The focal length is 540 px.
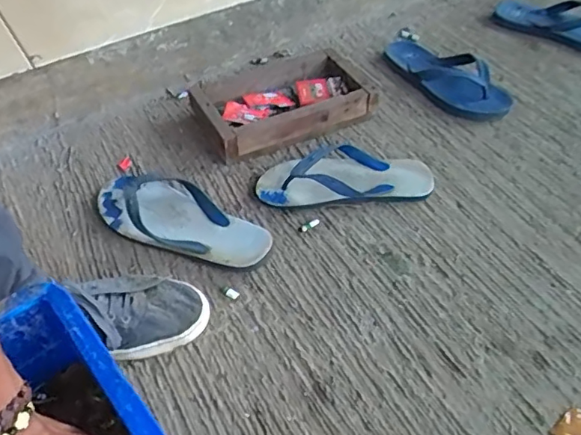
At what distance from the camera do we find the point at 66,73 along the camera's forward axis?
2.857 feet

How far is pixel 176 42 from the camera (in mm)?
947

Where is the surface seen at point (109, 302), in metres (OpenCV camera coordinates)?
(-0.196, 0.092, 0.586)

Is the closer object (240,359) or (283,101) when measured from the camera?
(240,359)

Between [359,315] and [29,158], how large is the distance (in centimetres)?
56.9

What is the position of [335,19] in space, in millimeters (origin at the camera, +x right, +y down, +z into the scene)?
(90, -393, 1070)

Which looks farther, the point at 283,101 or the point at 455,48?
the point at 455,48

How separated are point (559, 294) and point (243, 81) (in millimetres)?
627

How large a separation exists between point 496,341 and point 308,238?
26.6 centimetres

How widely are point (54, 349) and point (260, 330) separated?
0.777 feet

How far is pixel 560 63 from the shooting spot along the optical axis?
1.023 meters

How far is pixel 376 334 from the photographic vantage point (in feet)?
2.081

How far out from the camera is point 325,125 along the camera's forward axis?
0.872 metres

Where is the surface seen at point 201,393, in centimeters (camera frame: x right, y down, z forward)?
(-9.6, 19.0, 58.4)

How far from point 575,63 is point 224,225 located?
0.746m

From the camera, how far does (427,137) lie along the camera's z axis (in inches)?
34.22

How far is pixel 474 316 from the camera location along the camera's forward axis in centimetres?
65.1

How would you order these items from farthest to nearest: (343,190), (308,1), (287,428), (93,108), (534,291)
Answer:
(308,1), (93,108), (343,190), (534,291), (287,428)

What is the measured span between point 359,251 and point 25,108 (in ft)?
1.800

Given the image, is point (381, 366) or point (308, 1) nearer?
point (381, 366)

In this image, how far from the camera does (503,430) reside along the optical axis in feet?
1.829

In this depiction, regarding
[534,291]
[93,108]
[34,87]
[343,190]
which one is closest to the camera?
[534,291]

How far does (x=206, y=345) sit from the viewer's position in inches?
24.50
